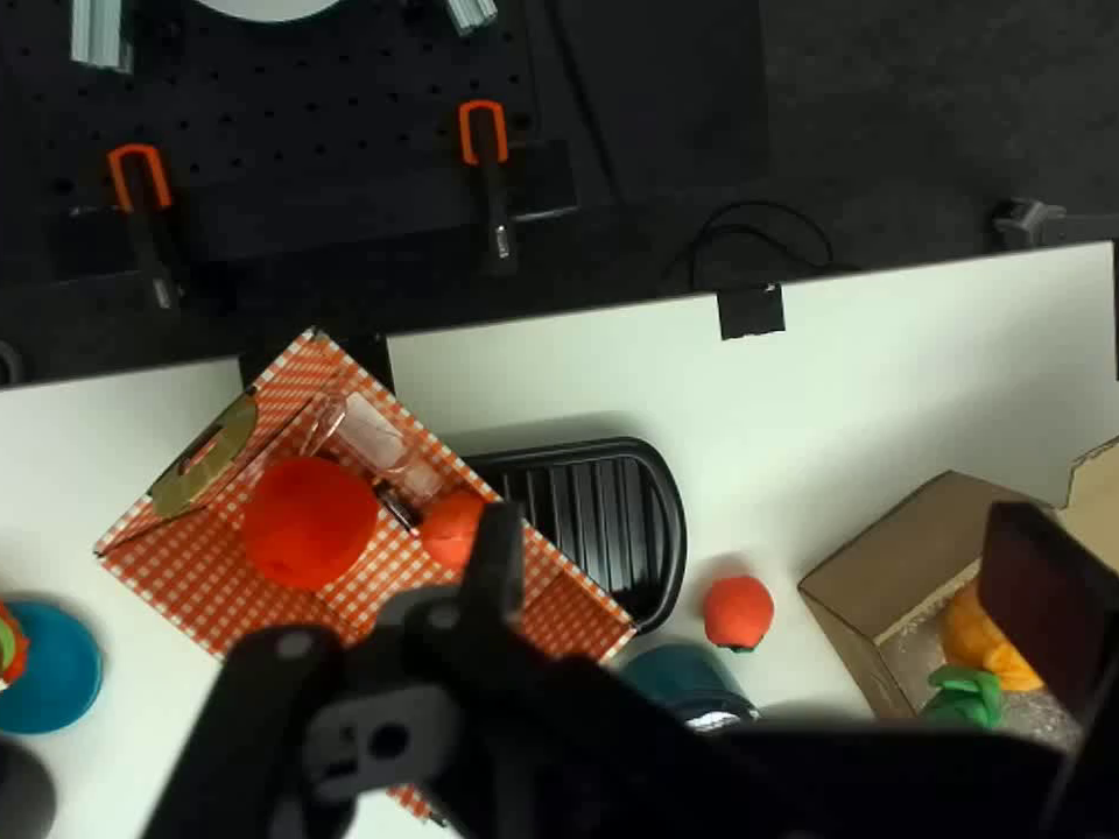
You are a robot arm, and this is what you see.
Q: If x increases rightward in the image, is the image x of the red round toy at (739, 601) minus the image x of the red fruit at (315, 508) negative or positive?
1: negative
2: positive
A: 2
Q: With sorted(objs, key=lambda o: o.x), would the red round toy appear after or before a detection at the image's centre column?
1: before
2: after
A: 2
